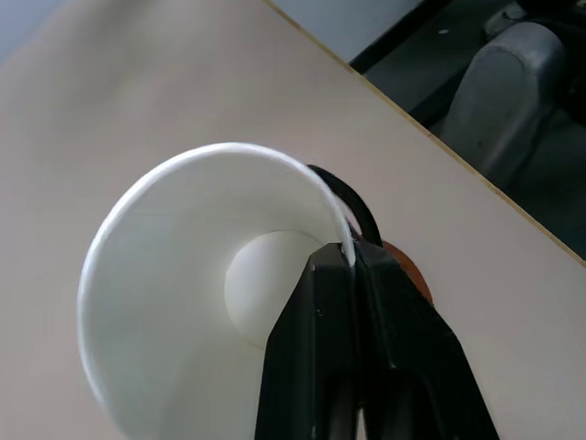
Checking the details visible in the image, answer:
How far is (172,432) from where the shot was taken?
0.090m

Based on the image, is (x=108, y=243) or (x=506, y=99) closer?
(x=108, y=243)

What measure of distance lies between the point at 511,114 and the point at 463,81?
0.055 m

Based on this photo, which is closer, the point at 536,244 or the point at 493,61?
the point at 536,244

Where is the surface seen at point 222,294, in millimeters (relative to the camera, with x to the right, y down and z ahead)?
(-26, 28, 151)

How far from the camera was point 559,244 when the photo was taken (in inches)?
8.69

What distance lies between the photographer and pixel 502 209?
0.778 ft

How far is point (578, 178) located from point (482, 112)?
593 millimetres

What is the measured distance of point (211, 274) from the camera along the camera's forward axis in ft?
0.472

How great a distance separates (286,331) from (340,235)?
0.102 ft

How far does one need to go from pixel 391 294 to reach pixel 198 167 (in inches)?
2.17

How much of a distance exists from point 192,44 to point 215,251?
0.314 m

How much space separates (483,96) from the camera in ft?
1.214

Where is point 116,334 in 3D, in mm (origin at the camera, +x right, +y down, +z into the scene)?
(-43, 28, 98)

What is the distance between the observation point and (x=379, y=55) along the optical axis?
1.006m

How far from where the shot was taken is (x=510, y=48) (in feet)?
1.096

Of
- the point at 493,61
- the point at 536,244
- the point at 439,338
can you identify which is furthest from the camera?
the point at 493,61

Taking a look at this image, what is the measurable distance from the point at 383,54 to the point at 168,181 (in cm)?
103.1

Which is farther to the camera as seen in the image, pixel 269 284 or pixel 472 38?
pixel 472 38

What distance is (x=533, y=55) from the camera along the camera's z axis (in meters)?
0.329

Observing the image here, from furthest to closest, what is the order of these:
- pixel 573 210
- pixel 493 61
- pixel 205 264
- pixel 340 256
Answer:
pixel 573 210 → pixel 493 61 → pixel 205 264 → pixel 340 256

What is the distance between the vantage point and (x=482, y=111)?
37.9 centimetres

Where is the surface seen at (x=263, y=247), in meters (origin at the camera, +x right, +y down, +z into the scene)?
(-0.011, 0.010, 0.150)
